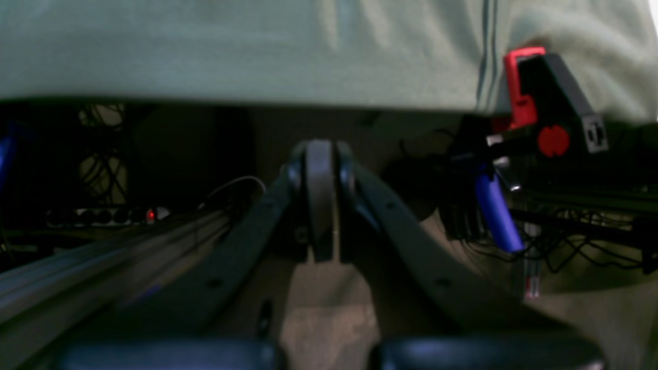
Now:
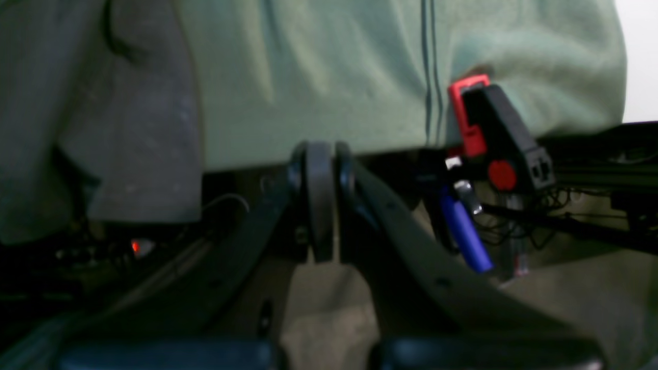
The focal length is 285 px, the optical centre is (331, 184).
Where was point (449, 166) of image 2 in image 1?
[490, 143]
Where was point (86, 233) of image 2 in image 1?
[109, 195]
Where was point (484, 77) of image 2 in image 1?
[541, 50]
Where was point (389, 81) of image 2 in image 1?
[446, 43]
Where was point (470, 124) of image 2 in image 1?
[522, 93]
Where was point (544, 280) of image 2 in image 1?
[553, 306]
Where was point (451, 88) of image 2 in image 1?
[507, 57]
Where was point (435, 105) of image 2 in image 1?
[489, 71]
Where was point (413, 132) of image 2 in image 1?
[464, 96]
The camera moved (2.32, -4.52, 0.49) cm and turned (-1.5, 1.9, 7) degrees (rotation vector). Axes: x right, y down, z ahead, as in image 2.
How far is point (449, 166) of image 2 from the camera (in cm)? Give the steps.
In image 1: (490, 143)
Lens distortion: small
Without the rotation = (490, 143) rotated by (1.5, -1.9, -7) degrees = (472, 118)
Parallax in y = 118 - 166 = -48 px
Pixels from centre = 118 - 184 = -66 px
Depth = (focal length * move down - pixels from centre * move ahead) / parallax = (285 * (-4.52) - (-66) * 0.49) / (-48) = (-1288.2 - (-32.34)) / (-48) = -1255.86 / (-48) = 26.2 cm
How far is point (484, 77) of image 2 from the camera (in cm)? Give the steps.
In image 1: (541, 50)
Lens distortion: small
Without the rotation = (541, 50) rotated by (1.5, -1.9, -7) degrees = (512, 20)
Parallax in y = 20 - 77 = -57 px
Pixels from centre = 20 - 184 = -164 px
Depth = (focal length * move down - pixels from centre * move ahead) / parallax = (285 * (-4.52) - (-164) * 0.49) / (-57) = (-1288.2 - (-80.36)) / (-57) = -1207.84 / (-57) = 21.2 cm
